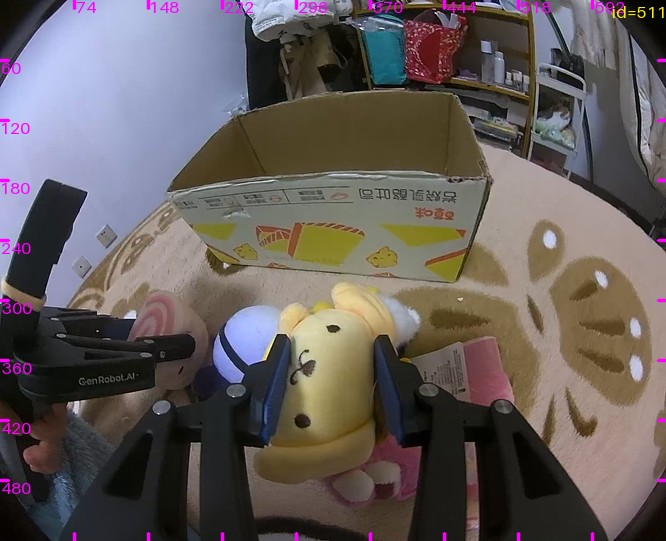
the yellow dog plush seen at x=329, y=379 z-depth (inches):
3.8
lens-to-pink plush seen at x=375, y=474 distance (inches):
4.0
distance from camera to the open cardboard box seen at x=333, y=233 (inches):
7.2
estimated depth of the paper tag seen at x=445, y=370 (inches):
5.8
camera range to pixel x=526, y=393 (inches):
5.2
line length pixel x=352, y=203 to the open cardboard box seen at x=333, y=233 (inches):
1.4
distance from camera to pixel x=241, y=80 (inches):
38.1
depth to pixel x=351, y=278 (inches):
8.9
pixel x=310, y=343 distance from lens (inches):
4.3
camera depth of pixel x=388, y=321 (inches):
5.3
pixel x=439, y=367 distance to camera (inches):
6.0
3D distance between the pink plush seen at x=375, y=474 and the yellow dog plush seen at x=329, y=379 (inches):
2.5
